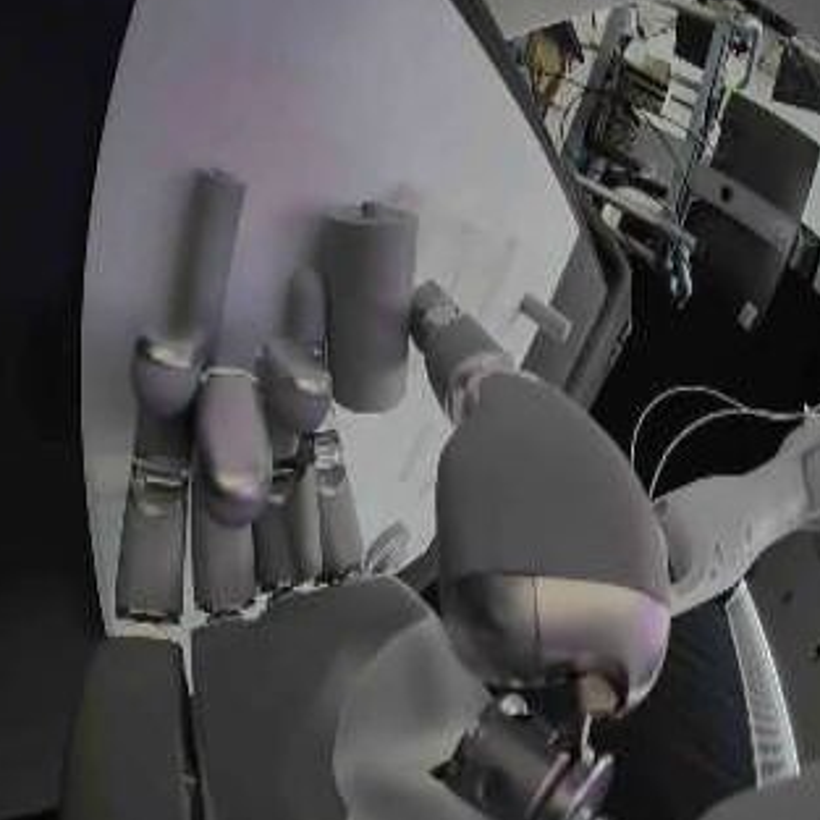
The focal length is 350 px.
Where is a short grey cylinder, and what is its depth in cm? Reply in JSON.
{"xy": [370, 252], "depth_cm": 11.3}
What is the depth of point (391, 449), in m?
0.244
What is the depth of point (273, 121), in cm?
9.4
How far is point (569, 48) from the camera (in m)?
0.774
